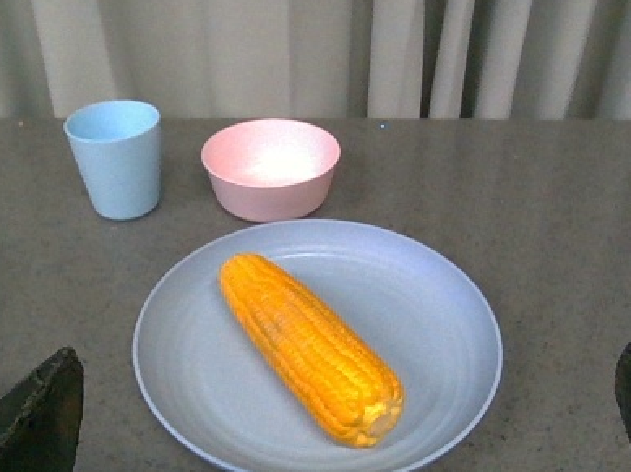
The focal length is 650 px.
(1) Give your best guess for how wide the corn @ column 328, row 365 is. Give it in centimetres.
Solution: 4.8 cm
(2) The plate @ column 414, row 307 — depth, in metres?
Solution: 0.452 m
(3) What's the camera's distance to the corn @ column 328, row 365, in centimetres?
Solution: 35.4 cm
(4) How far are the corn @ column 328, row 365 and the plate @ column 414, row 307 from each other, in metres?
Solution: 0.119 m
